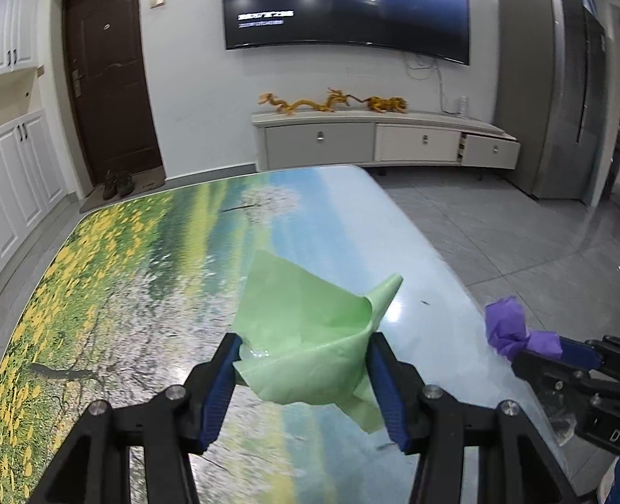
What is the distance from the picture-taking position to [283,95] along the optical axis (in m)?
1.414

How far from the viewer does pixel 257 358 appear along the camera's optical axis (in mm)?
95

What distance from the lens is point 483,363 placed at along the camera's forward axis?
0.189 metres

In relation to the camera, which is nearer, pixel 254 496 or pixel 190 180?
pixel 254 496

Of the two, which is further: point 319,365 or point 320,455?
point 320,455

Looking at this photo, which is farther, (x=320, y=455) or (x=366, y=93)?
(x=366, y=93)

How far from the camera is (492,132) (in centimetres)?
145.2

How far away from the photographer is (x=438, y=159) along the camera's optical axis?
1.524 m

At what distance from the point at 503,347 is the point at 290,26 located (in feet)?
5.263

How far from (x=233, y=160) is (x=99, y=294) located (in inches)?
58.40

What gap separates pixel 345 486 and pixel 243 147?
1683mm

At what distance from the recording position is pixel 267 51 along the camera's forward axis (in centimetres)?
123.3

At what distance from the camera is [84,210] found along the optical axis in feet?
5.157

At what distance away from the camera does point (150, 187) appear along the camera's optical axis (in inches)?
66.43

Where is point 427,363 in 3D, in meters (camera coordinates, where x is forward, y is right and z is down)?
(0.196, 0.095, 0.088)

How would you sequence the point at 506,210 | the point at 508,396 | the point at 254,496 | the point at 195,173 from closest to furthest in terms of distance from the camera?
the point at 254,496 < the point at 508,396 < the point at 506,210 < the point at 195,173

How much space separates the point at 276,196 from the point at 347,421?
0.338 metres

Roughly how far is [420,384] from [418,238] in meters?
0.280

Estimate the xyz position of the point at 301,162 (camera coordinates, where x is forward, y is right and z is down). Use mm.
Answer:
(1400, -42, -467)

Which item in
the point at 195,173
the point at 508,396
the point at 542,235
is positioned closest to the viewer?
the point at 508,396

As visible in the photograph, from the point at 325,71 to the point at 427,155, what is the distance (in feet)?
2.566

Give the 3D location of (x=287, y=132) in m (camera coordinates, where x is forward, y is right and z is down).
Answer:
(1.281, -0.110, -0.589)

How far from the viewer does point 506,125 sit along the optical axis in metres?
1.562
